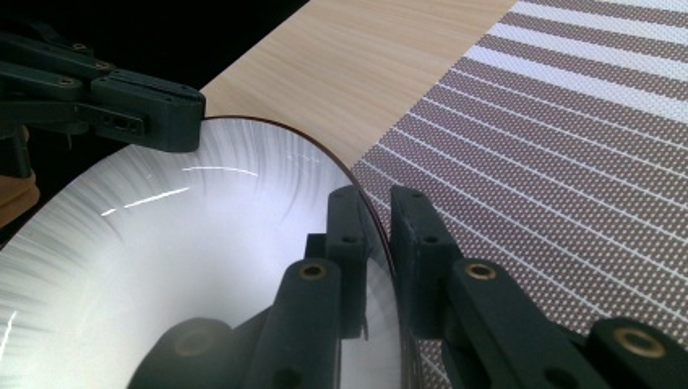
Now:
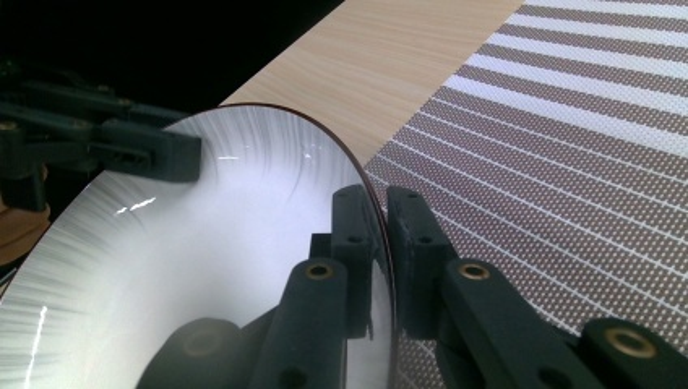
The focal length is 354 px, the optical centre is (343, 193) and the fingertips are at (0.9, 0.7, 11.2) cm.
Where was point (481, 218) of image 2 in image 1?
[484, 215]
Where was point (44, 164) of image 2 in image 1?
[25, 126]
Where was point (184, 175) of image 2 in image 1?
[181, 146]
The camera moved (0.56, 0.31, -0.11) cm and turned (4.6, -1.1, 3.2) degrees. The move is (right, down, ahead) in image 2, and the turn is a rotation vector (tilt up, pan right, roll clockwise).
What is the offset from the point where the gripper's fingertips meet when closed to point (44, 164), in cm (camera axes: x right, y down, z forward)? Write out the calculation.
Same point in image 1: (25, 126)
Lens distortion: small
Corrected for the turn = (25, 126) rotated by (-4.6, 1.1, -3.2) degrees = (38, 173)
Shift in y = 173 - 164 = 9 px, too small to triangulate
Estimated depth ≈ 15.3 cm
Right of the camera ≈ -13.1 cm
Down from the camera ≈ -1.3 cm
From the fingertips = (right, down, depth) - fingertips = (-13.1, -1.3, 15.3) - (0.9, 0.7, 11.2) = (-14.0, -2.0, 4.1) cm
Between the fingers? no
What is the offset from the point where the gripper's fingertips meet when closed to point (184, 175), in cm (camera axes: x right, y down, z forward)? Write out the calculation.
Same point in image 1: (181, 146)
Lens distortion: small, but there's too little parallax to triangulate reliably
Estimated depth ≈ 16.5 cm
Right of the camera = (x - centre x) · depth / focal length = (184 - 343) · 16.5 / 354 = -7.4 cm
Down from the camera = (y - centre y) · depth / focal length = (175 - 193) · 16.5 / 354 = -0.8 cm
From the fingertips = (right, down, depth) - fingertips = (-7.4, -0.8, 16.5) - (0.9, 0.7, 11.2) = (-8.3, -1.5, 5.3) cm
Between the fingers? no
